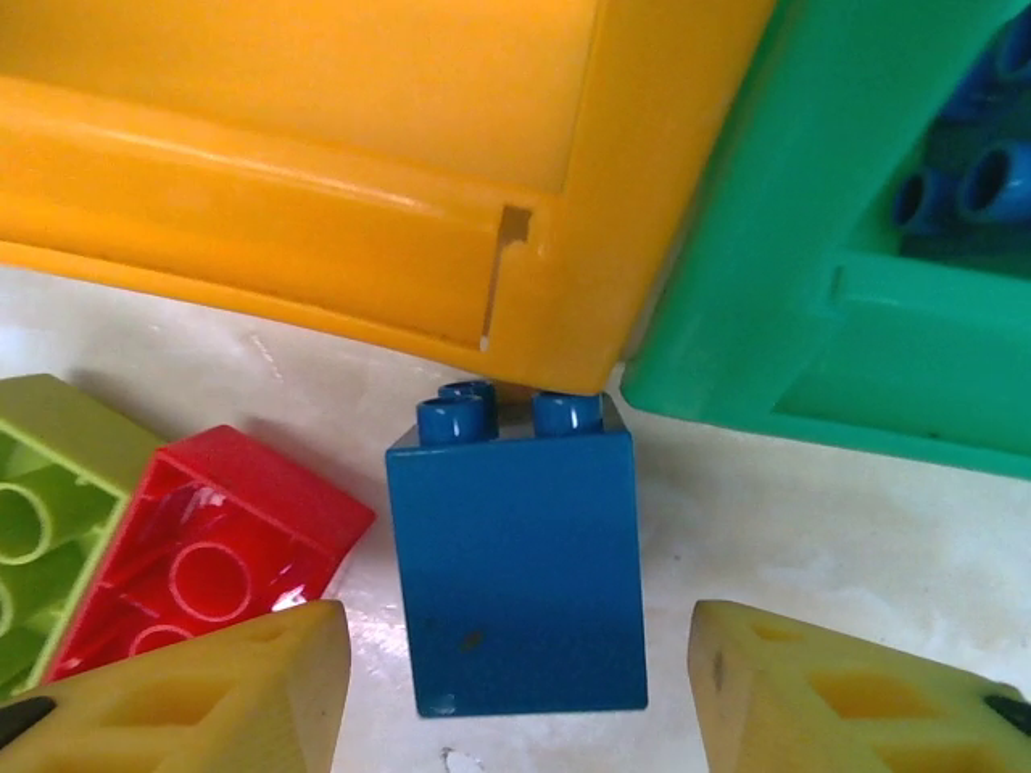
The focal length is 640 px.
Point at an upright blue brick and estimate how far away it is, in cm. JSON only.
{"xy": [516, 564], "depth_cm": 8.2}
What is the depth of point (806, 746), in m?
0.059
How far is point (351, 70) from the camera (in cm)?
10.2
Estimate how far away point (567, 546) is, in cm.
8.1
